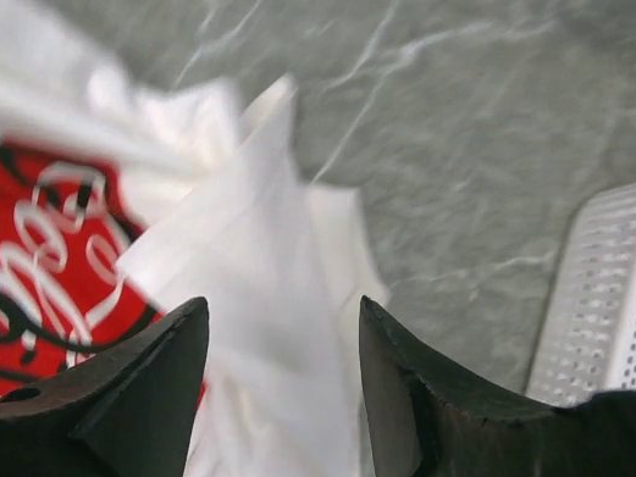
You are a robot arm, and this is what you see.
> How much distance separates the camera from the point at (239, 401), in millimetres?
approximately 263 millimetres
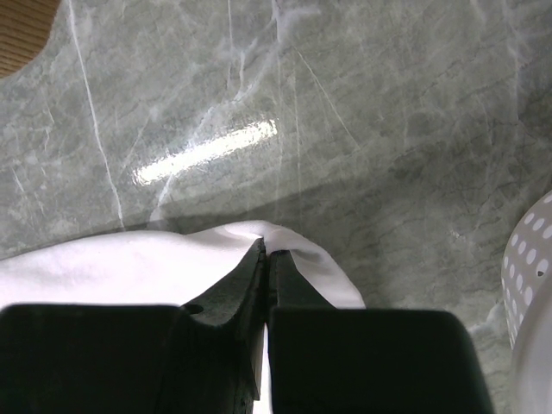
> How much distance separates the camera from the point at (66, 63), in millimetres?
approximately 195 millimetres
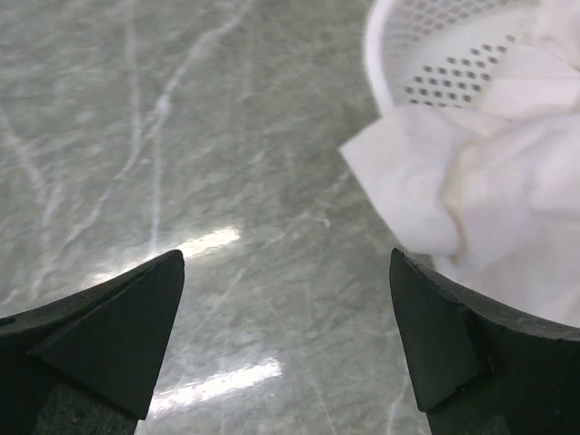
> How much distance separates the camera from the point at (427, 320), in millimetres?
approximately 103 millimetres
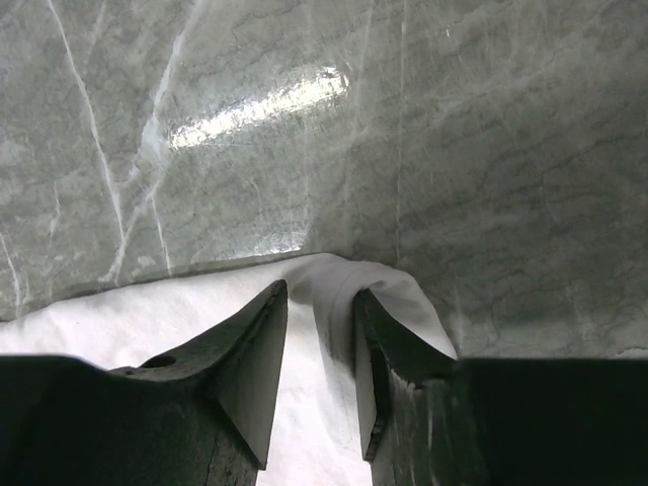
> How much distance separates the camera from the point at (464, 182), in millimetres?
approximately 124 millimetres
